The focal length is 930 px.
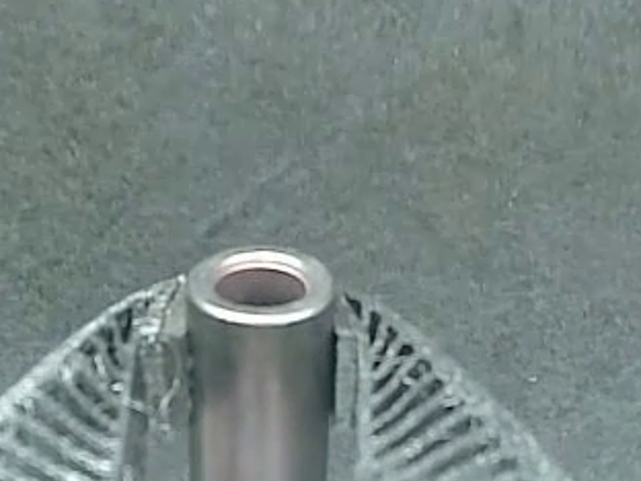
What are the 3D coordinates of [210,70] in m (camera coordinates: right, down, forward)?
(-0.024, -0.038, 0.205)

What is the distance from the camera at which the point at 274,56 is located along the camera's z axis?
0.205 metres

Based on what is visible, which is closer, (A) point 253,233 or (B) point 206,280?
(B) point 206,280

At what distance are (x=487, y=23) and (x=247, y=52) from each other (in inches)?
2.11

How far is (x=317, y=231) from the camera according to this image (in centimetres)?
20.3

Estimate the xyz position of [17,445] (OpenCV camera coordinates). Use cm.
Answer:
(-3.1, 2.1, 9.6)

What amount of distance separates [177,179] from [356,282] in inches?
1.77

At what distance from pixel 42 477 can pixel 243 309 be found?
0.033 meters

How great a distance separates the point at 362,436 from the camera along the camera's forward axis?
10.2 centimetres

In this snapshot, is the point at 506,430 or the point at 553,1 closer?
the point at 506,430

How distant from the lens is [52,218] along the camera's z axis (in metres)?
0.204

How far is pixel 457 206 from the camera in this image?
202 mm

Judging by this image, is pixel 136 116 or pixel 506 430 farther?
pixel 136 116

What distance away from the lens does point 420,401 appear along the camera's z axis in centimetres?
10.7

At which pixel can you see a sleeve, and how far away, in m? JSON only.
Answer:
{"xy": [259, 436], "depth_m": 0.123}

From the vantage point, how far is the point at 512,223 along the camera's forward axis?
20.2 cm

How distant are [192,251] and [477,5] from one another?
0.083 meters

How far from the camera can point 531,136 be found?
0.665 feet
